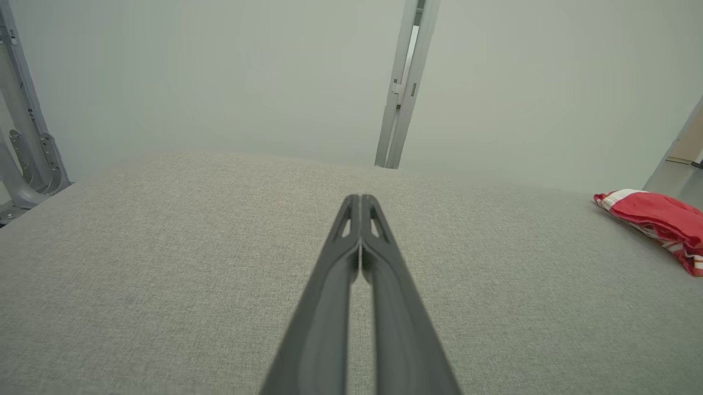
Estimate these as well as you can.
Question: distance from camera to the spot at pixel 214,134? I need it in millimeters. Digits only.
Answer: 790

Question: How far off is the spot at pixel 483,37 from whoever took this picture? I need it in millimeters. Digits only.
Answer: 685

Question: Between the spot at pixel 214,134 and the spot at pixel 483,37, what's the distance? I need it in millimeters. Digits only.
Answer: 793

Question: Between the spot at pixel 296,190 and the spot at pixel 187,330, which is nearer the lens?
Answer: spot at pixel 187,330

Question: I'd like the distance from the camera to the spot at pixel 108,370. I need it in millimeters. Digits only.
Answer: 173

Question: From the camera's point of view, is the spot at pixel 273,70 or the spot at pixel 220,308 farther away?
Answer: spot at pixel 273,70

